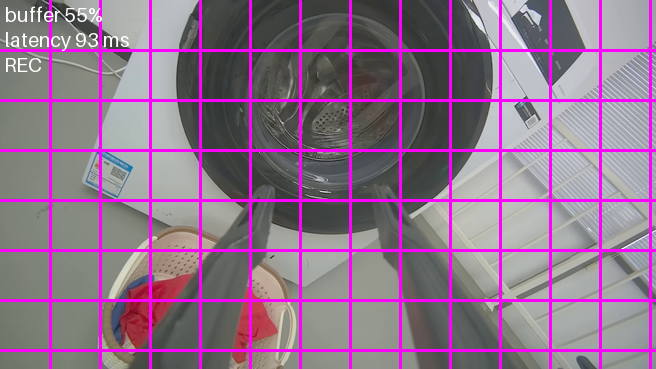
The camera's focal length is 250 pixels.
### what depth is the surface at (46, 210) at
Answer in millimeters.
460 millimeters

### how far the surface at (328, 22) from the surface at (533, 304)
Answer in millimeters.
2245 millimeters

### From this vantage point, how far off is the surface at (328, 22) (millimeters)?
367 millimeters

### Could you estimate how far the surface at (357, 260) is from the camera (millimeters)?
1089 millimeters

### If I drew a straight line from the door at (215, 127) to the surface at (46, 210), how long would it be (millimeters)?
389 millimeters

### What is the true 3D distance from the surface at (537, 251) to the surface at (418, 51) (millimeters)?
2008 millimeters

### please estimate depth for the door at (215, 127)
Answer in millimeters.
419 millimeters

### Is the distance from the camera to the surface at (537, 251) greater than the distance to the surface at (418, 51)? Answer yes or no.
yes

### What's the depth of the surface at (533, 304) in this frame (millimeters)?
1673 millimeters

